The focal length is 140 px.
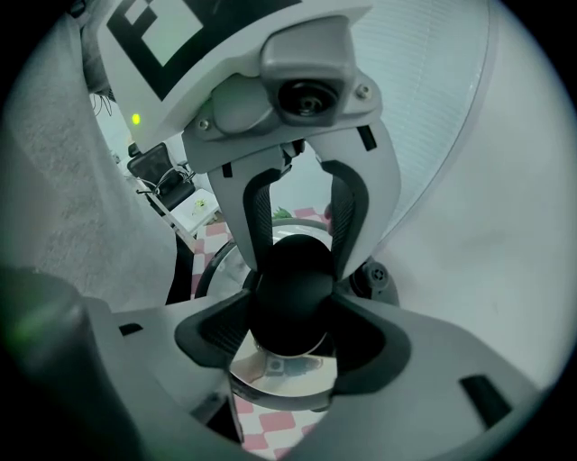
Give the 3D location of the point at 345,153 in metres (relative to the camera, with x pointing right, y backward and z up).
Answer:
(0.032, -0.069, 0.043)

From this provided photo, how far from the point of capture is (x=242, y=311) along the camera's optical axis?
6.1cm

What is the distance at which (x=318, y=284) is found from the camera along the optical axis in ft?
0.257

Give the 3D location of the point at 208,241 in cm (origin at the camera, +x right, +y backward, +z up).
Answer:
(-28.7, -44.0, -4.5)

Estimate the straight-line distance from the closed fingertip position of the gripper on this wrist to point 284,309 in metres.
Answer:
0.040

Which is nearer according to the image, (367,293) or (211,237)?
(367,293)

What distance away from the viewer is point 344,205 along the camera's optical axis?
102 millimetres

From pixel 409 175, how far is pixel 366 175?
1.535 feet

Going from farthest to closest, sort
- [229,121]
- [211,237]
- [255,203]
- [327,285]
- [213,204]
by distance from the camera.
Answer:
[213,204] > [211,237] > [255,203] > [327,285] > [229,121]

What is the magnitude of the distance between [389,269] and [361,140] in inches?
26.17

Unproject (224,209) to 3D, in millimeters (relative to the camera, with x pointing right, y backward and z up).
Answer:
(-50, -98, 15)

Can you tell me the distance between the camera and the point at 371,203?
8.1 cm

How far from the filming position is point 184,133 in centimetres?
6.8

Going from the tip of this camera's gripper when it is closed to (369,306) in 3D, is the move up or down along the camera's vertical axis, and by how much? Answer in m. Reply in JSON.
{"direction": "up", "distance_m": 0.022}

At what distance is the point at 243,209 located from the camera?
0.096 m

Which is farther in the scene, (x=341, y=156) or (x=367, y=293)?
(x=367, y=293)

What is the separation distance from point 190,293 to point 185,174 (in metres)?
1.401

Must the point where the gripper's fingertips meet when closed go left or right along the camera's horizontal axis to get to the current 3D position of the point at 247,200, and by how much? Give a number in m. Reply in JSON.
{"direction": "left", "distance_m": 0.024}

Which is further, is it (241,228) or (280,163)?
(241,228)

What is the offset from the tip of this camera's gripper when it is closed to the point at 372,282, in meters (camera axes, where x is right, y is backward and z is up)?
(0.089, -0.011, 0.000)

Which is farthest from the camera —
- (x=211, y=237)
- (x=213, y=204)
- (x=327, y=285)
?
(x=213, y=204)

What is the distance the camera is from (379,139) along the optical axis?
6.1 cm

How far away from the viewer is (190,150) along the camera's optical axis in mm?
75

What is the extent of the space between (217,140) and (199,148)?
16 mm

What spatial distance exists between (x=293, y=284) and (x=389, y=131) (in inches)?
19.42

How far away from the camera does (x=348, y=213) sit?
9.7 centimetres

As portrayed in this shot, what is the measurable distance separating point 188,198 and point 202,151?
131.7 cm
